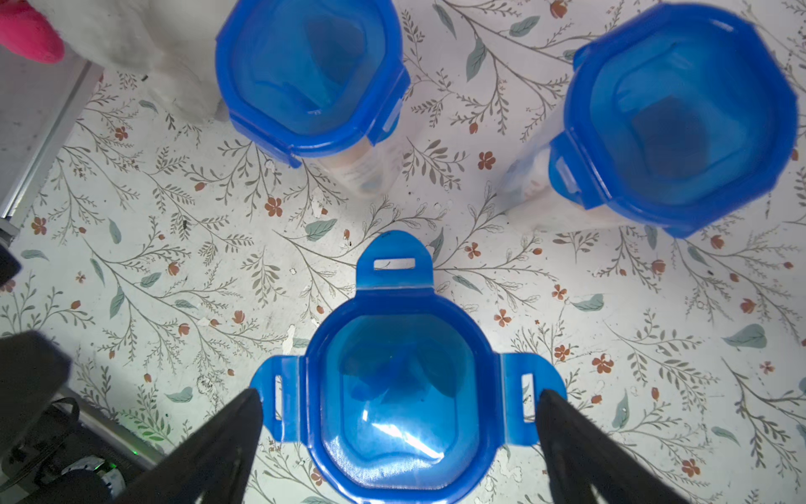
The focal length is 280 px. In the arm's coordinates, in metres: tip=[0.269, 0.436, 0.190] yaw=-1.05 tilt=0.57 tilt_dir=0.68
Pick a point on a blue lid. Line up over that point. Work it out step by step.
Blue lid: pixel (404, 396)
Where the gripper would land: (406, 384)
Offset right in the picture ≈ -0.001 m
Offset up in the picture ≈ -0.005 m
Picture right, in the arm's axes = (cos(yaw), sin(yaw)) = (cos(-1.05), sin(-1.05)) = (0.498, -0.867)
Picture up, in the arm's axes = (-sin(yaw), cos(yaw)) = (0.867, 0.498)
Move = offset right × picture right + offset up × picture up = -0.001 × (0.498, -0.867) + (-0.005) × (0.867, 0.498) = (-0.005, -0.002) m
Goal = tip + move = (0.269, 0.436) + (-0.005, -0.002) = (0.264, 0.434) m
Length of the move = √((-0.005)² + (-0.002)²) = 0.005 m
Lined up before the move (within 0.02 m)? 0.005 < 0.02, so yes
